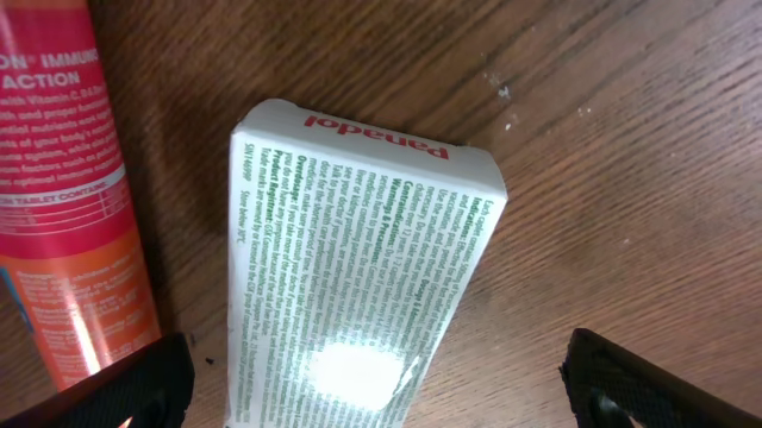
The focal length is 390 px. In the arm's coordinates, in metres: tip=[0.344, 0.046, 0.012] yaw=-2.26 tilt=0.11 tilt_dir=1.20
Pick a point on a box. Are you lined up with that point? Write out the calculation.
Box: at (356, 310)
Where the gripper would land: (378, 351)
Error right in the picture ≈ -0.004 m
Error up in the picture ≈ 0.017 m
Picture right, in the arm's axes = (cos(yaw), sin(yaw)) = (cos(-2.26), sin(-2.26)) = (-0.636, -0.772)
Picture up, in the arm's axes = (-sin(yaw), cos(yaw)) = (0.772, -0.636)
Move = error right × picture right + error up × picture up = -0.004 × (-0.636, -0.772) + 0.017 × (0.772, -0.636) = (0.016, -0.008) m
Target = tip + move = (0.344, 0.046) + (0.016, -0.008) = (0.360, 0.038) m
Length of the move = √(0.016² + (-0.008)²) = 0.018 m
Lined up (within 0.02 m)? 0.018 < 0.02, so yes
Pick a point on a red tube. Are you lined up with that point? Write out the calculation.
Red tube: at (72, 203)
Where the gripper would land: (378, 351)
Error right in the picture ≈ -0.063 m
Error up in the picture ≈ 0.039 m
Picture right, in the arm's axes = (cos(yaw), sin(yaw)) = (cos(-2.26), sin(-2.26)) = (-0.636, -0.772)
Picture up, in the arm's axes = (-sin(yaw), cos(yaw)) = (0.772, -0.636)
Move = error right × picture right + error up × picture up = -0.063 × (-0.636, -0.772) + 0.039 × (0.772, -0.636) = (0.070, 0.024) m
Target = tip + move = (0.344, 0.046) + (0.070, 0.024) = (0.414, 0.070) m
Length of the move = √(0.070² + 0.024²) = 0.074 m
Lined up (within 0.02 m)? 0.074 ≥ 0.02, so no
